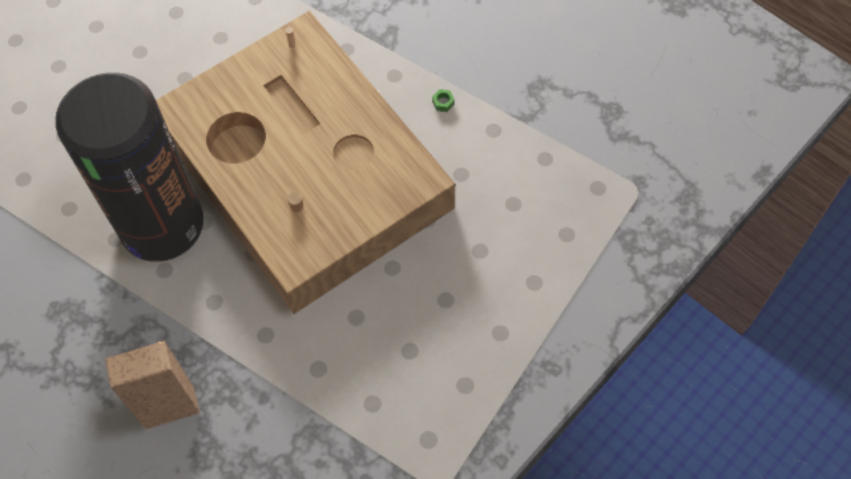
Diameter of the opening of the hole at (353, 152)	0.025 m
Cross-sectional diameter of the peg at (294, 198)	0.008 m
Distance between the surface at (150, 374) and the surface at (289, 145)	0.177 m
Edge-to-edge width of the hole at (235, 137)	0.037 m
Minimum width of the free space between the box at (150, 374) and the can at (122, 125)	0.082 m
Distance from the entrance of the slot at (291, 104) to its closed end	0.004 m
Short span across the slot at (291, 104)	0.014 m
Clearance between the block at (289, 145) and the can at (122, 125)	0.007 m
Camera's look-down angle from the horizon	64°
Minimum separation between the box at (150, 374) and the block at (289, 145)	0.072 m
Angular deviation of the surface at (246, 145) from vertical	90°
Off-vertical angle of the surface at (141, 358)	90°
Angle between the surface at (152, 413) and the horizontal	90°
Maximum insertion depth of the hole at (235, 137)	0.016 m
